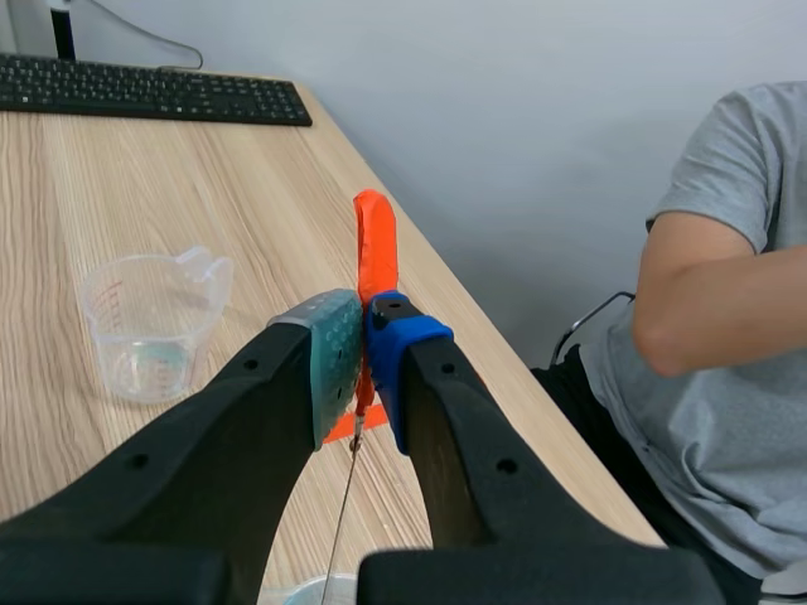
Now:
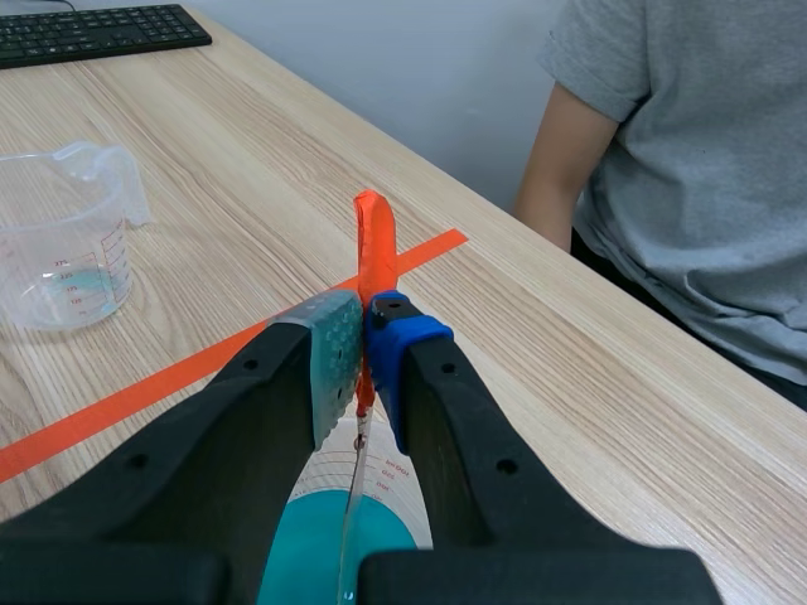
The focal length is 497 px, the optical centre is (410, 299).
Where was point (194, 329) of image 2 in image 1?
hidden
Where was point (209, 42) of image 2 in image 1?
[309, 125]
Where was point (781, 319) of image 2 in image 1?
[752, 513]
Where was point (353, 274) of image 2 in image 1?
hidden
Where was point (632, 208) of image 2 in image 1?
[640, 373]
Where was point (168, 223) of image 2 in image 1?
[241, 310]
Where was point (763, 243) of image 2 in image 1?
[748, 445]
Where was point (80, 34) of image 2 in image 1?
[204, 98]
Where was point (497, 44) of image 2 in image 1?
[558, 181]
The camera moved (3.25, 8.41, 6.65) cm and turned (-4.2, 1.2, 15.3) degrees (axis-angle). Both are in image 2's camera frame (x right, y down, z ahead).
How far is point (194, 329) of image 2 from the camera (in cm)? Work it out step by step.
Same point in image 1: hidden, so can't triangulate
Depth by eye ≈ 33.5 cm
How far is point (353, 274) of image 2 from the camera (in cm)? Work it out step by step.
Same point in image 1: hidden, so can't triangulate
Depth by eye ≈ 39.4 cm
